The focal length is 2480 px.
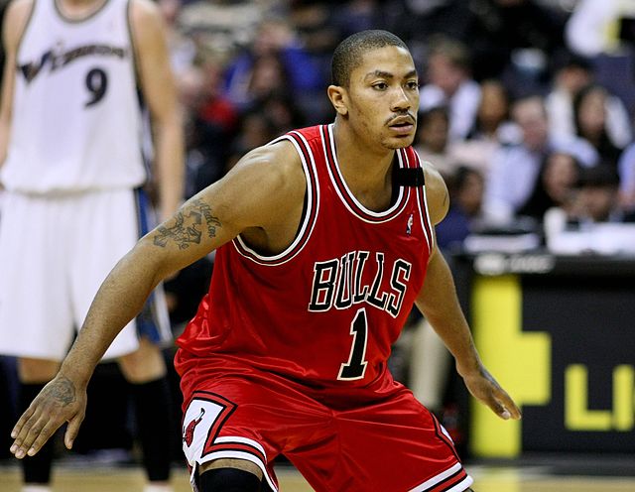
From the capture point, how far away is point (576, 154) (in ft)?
62.0

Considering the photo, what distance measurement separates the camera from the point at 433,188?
781 centimetres

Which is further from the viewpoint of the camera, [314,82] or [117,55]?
[314,82]

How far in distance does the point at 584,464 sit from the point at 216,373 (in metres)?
6.76

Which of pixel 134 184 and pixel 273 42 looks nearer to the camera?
pixel 134 184

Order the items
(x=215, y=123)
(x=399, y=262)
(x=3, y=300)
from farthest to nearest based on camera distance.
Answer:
(x=215, y=123)
(x=3, y=300)
(x=399, y=262)

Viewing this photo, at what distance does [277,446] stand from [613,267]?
7285 mm

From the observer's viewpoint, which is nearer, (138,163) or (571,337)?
(138,163)

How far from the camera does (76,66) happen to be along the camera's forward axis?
33.3 feet

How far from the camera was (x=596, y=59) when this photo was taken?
2152 centimetres

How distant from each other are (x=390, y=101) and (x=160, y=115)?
338 centimetres

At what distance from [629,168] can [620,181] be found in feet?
4.13

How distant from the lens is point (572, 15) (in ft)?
76.3

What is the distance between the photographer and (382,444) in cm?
746

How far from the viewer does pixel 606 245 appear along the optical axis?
1517 cm

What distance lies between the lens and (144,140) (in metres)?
10.3

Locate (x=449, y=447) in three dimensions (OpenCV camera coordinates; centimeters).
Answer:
(41, 63, 776)

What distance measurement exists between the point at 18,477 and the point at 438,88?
875 cm

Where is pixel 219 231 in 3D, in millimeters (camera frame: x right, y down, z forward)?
(-270, -40, 6855)

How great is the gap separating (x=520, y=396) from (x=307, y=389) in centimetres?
693

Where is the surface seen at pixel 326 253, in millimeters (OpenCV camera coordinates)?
(27, 22, 7242)

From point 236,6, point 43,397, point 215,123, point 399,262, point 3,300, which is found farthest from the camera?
point 236,6

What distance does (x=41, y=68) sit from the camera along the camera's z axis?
33.4 ft
